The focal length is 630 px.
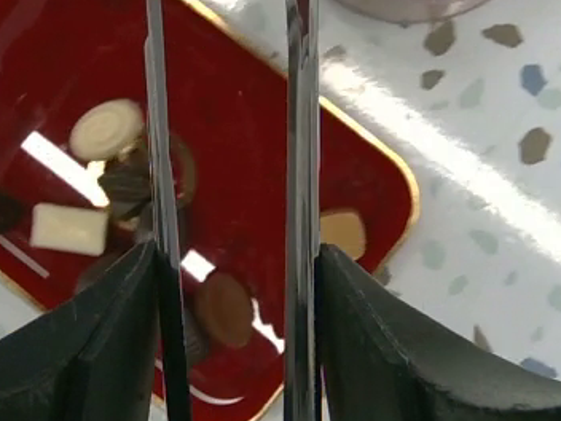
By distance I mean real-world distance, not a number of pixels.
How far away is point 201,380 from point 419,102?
0.589 feet

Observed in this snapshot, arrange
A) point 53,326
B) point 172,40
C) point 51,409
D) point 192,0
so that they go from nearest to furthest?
point 51,409 → point 53,326 → point 192,0 → point 172,40

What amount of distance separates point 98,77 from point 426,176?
0.173m

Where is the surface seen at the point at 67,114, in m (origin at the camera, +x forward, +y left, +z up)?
(0.316, 0.110, 0.050)

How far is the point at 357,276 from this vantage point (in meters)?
0.122

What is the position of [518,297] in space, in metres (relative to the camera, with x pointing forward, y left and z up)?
(0.322, -0.119, -0.043)

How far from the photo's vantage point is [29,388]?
2.49 inches

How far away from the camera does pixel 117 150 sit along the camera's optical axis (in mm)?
307

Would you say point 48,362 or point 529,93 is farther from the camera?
point 529,93

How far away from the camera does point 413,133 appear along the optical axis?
0.315 metres

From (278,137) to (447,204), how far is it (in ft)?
0.297

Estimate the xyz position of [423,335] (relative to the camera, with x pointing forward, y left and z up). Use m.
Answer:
(0.094, -0.021, -0.018)

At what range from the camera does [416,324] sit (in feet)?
0.326

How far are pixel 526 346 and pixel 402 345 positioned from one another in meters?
0.263

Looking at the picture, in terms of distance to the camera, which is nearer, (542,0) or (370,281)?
(370,281)

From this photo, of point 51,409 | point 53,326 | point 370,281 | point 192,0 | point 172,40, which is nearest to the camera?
point 51,409

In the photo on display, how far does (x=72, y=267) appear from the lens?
12.66 inches

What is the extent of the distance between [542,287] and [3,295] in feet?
0.912

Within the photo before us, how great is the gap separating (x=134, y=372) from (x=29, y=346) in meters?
0.029

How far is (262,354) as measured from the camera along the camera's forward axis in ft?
1.066

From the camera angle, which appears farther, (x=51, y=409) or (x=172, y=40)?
(x=172, y=40)

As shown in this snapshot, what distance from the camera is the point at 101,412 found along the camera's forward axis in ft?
0.277

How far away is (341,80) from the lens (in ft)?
1.028
